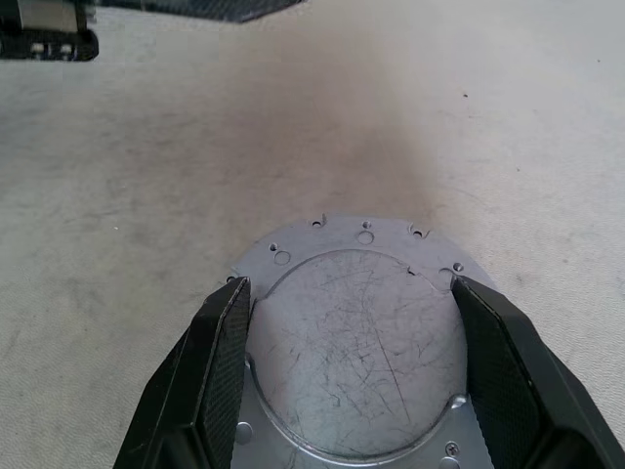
1. Estimate, in the real 3D scene, the distance from the point at x=317, y=221 to the point at x=428, y=88. In cm, please. A rough figure will do.
Straight line: 11 cm.
2. Am I right that the point at x=539, y=387 is closer to the camera than the point at x=17, y=124, or not?
yes
3. Work out how far the point at x=539, y=387 is from the point at x=245, y=144. In cm, please. A rough figure will do.
Best guess: 14 cm.
4. Depth to the point at x=352, y=118, please. In cm, please. A rough figure will do.
17 cm, roughly.
5. What distance is the point at x=245, y=144 from the camera at? In cm, please. A rough figure will do.
17 cm, roughly.
